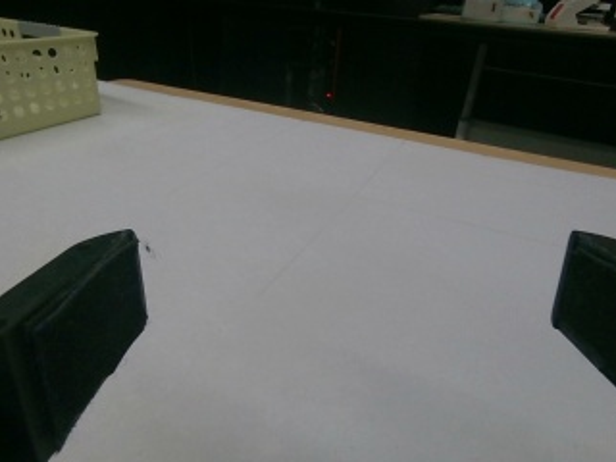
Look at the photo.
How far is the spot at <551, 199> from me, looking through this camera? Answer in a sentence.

I'd estimate 33.1cm.

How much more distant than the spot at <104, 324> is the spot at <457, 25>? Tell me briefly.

Looks like 92.4cm.

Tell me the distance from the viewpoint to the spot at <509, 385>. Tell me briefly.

17.4cm from the camera.

